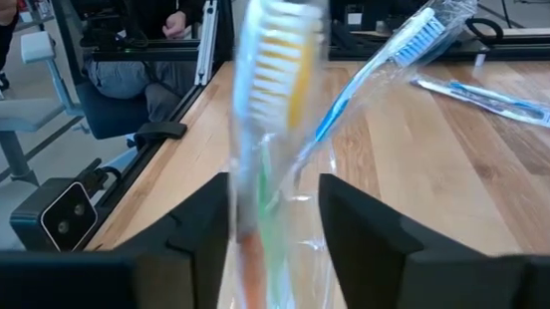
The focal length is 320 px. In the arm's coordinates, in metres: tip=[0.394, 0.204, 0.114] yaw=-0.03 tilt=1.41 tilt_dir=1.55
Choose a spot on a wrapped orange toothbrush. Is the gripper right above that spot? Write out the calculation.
Wrapped orange toothbrush: at (269, 81)
Where the gripper would land: (275, 185)
Error right in the picture: about 0.000 m
Error up in the picture: about 0.006 m
Picture right, in the arm's axes = (cos(yaw), sin(yaw)) = (cos(-0.03), sin(-0.03)) = (1.000, -0.030)
Picture up, in the arm's axes = (-sin(yaw), cos(yaw)) = (0.030, 1.000)
Move = error right * picture right + error up * picture up = 0.000 * (1.000, -0.030) + 0.006 * (0.030, 1.000) = (0.000, 0.006) m
New position = tip + move = (0.394, 0.204) + (0.000, 0.006) = (0.394, 0.210) m
Length of the move = sqrt(0.000^2 + 0.006^2) = 0.006 m
Lined up (within 0.02 m)? 0.006 < 0.02, so yes
